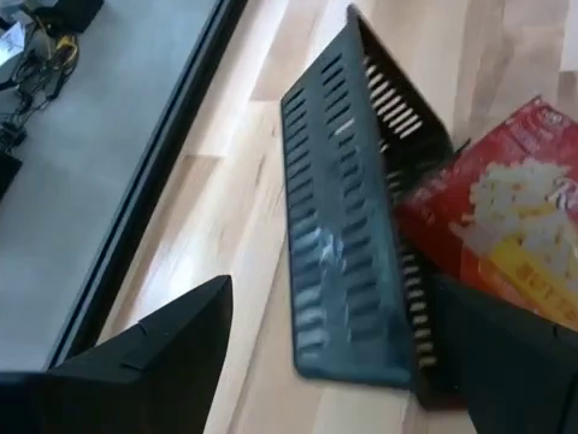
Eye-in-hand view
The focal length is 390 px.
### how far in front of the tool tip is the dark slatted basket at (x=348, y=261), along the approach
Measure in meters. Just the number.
0.018

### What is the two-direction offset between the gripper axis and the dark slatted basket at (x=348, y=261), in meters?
0.006 right, then 0.000 up

